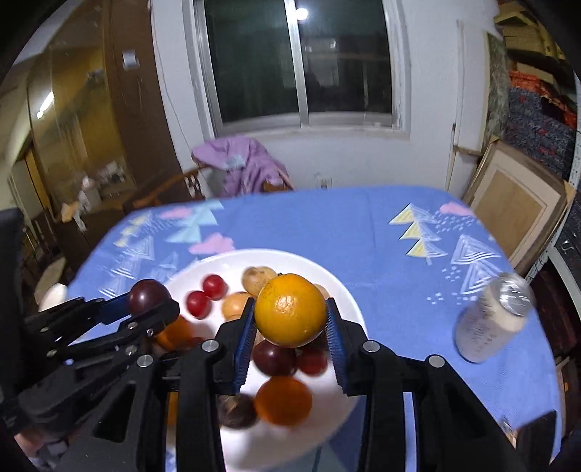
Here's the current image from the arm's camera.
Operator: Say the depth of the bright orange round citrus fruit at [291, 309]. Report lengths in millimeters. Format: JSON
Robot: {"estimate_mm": 101}
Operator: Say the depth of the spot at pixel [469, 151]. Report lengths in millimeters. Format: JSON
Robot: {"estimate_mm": 890}
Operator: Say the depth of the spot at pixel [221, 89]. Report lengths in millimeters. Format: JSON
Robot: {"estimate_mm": 1061}
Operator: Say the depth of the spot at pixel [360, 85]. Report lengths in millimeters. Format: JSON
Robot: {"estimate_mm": 958}
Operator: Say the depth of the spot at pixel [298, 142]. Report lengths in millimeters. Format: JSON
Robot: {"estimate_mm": 1119}
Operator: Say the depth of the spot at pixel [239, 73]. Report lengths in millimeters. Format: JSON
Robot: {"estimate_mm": 991}
